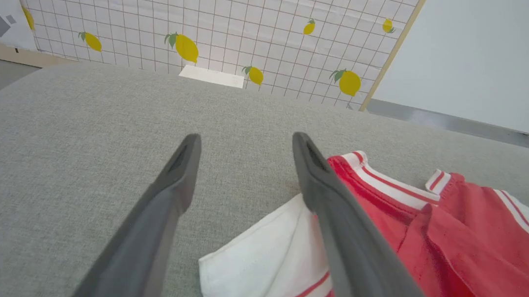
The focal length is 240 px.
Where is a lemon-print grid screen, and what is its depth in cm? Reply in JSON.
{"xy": [219, 20], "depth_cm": 76.9}
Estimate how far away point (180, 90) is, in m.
0.328
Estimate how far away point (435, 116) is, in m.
1.128
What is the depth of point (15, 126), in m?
0.231
